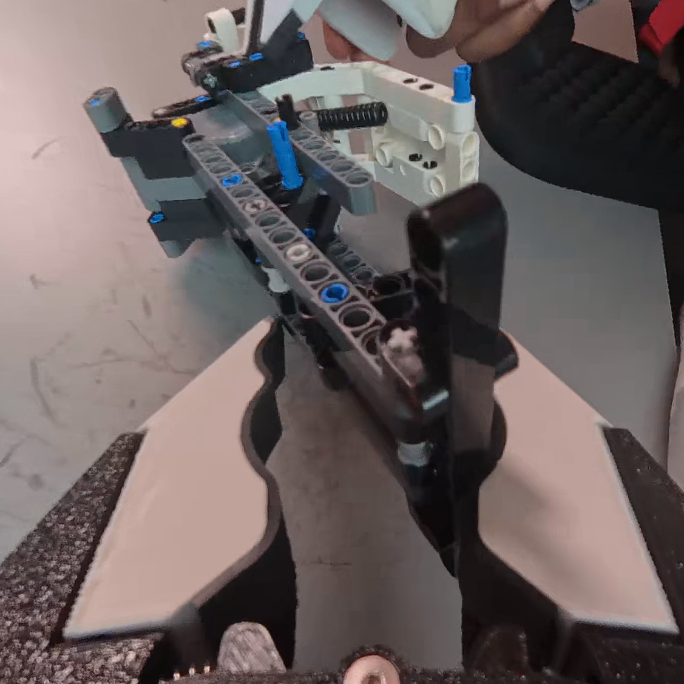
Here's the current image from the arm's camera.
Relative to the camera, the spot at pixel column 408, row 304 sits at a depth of 10 cm.
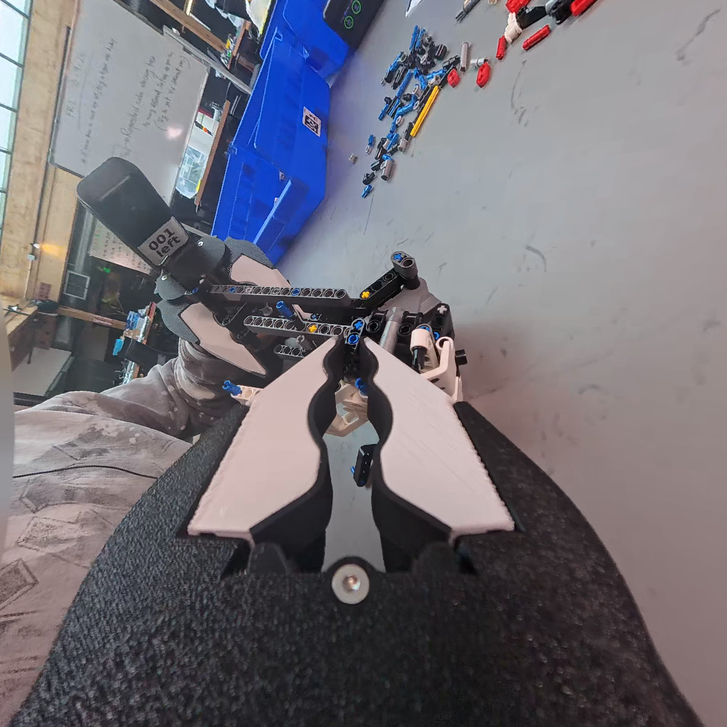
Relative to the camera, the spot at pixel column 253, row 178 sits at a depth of 64 cm.
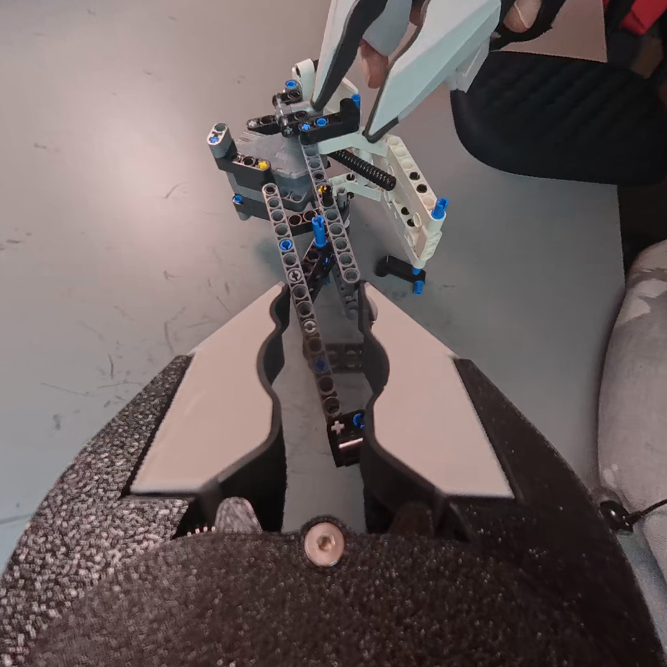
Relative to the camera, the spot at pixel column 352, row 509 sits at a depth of 18 cm.
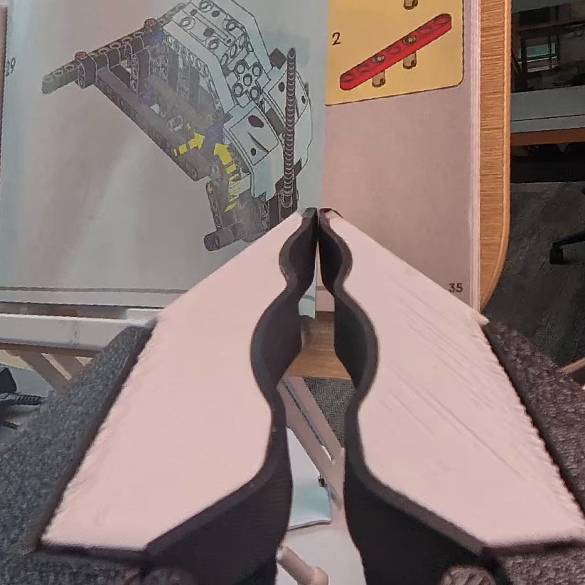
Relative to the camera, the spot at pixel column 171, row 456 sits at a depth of 8 cm.
